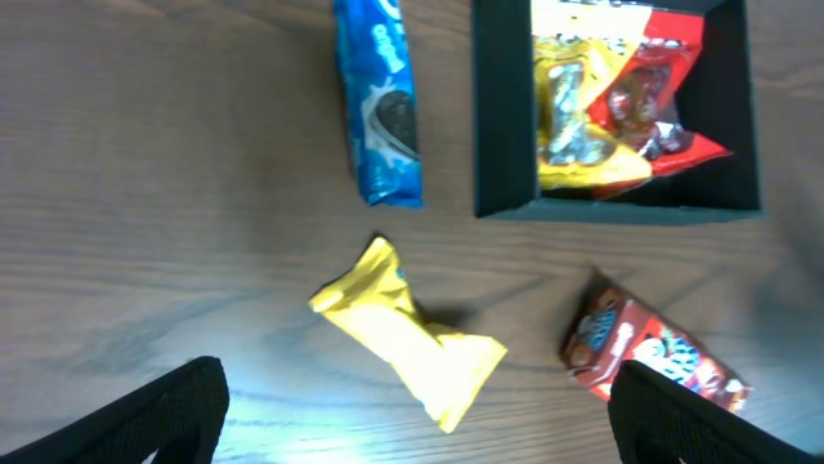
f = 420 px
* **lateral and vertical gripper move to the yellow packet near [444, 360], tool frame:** Right: 0.020 m and down: 0.122 m
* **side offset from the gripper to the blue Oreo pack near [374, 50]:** Left: 0.027 m
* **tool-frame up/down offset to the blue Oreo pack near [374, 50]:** Up: 0.059 m
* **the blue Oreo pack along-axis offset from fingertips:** 0.224 m
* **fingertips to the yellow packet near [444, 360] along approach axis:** 0.137 m
